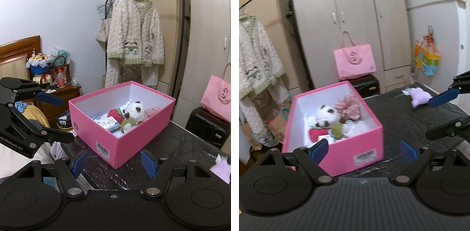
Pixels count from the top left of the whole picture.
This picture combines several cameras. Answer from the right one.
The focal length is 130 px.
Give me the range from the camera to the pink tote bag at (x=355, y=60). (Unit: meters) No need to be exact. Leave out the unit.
1.02
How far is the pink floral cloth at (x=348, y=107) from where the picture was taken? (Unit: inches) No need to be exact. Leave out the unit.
17
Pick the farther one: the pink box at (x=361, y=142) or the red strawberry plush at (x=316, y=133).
red strawberry plush
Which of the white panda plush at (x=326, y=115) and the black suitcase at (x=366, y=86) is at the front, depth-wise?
white panda plush
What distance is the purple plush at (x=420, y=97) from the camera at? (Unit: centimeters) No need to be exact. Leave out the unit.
43
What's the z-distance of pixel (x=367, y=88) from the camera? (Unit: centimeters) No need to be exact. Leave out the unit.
106
